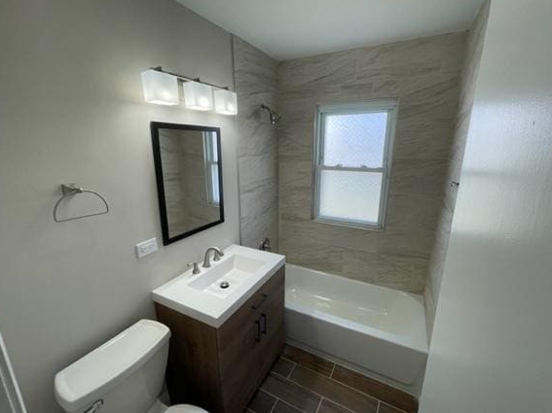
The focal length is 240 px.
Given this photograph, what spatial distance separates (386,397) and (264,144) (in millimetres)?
2216

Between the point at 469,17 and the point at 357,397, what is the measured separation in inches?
104

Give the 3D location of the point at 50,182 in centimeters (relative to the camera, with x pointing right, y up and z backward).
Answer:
(-89, 10, -93)

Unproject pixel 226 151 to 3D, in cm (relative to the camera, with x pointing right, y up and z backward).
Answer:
(-39, 43, -184)

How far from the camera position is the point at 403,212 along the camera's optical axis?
220 centimetres

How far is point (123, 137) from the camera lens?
116cm

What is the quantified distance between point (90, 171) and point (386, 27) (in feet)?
6.88

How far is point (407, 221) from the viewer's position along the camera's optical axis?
2.20m

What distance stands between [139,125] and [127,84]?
195mm

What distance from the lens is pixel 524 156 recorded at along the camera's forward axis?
0.39 metres

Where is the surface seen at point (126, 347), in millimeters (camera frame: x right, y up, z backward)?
(-697, -653, -1094)

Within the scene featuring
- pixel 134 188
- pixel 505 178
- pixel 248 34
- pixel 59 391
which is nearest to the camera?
pixel 505 178

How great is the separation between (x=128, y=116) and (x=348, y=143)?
1899mm

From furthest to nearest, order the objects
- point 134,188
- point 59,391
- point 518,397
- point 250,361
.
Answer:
point 250,361 > point 134,188 > point 59,391 > point 518,397

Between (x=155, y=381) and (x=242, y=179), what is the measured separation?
1.45 m

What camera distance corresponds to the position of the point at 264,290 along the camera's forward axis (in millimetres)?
1593

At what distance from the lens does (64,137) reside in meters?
0.96

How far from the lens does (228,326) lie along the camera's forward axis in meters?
1.26

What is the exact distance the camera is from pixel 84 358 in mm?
1025

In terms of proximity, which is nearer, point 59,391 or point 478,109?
point 478,109

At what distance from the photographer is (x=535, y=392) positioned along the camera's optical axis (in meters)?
0.31

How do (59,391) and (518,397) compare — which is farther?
(59,391)

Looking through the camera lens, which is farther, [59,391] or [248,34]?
[248,34]
